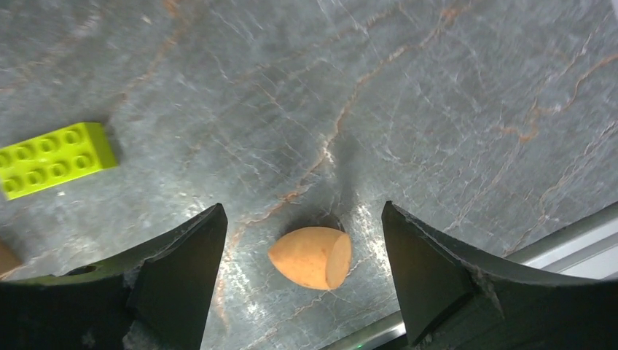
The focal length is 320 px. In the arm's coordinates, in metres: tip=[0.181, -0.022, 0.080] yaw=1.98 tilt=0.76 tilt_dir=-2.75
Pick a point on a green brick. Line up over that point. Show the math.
Green brick: at (65, 154)
Where the gripper would land: (303, 186)
Error right in the image ≈ -0.150 m
Error up in the image ≈ 0.025 m
Image right, in the arm's axes = (cos(yaw), sin(yaw)) = (cos(1.98), sin(1.98)) = (-0.398, 0.917)
Image up, in the arm's axes = (-sin(yaw), cos(yaw)) = (-0.917, -0.398)
Move = error right * image right + error up * image up = -0.150 * (-0.398, 0.917) + 0.025 * (-0.917, -0.398) = (0.037, -0.148) m
Target = tip + move = (0.181, -0.022) + (0.037, -0.148) = (0.218, -0.170) m
Length of the move = sqrt(0.037^2 + (-0.148)^2) = 0.153 m
Lined up before moving (within 0.02 m)? 0.153 >= 0.02, so no
